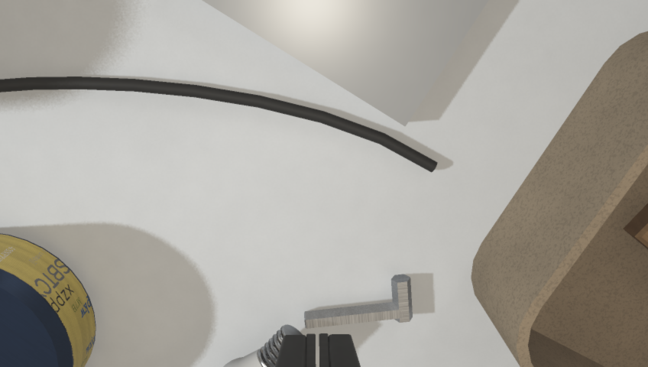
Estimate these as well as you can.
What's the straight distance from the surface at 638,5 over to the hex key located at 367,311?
~170 millimetres

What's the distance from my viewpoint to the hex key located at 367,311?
~252 millimetres

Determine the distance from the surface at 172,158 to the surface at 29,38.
~71 millimetres

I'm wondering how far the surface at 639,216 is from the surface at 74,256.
~248 millimetres

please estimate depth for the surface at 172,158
~235 millimetres

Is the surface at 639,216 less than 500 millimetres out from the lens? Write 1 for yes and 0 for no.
1

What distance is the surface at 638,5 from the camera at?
~225 millimetres

